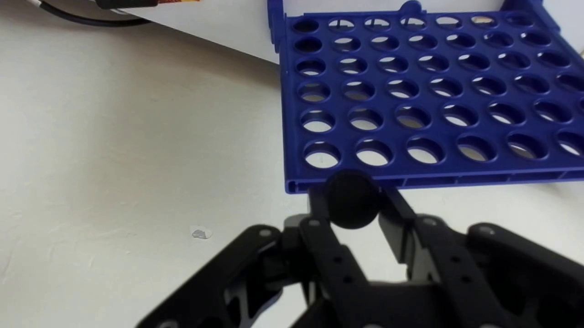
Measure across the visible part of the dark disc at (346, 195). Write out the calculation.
Actual size ≈ 3.1 cm
Edges: (330, 176), (370, 222)
Size in pixels = √((370 − 330)² + (222 − 176)²) = 61 px
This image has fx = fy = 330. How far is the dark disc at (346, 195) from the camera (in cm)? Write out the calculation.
Distance from the camera = focal length × actual size ÷ size in pixels = 330 × 3.1 ÷ 61 = 16.8 cm
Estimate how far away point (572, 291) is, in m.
0.093
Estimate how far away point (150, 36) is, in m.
0.414
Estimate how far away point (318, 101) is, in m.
0.243
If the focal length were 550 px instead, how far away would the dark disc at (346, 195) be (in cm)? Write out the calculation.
Distance from the camera = focal length × actual size ÷ size in pixels = 550 × 3.1 ÷ 61 = 28.0 cm
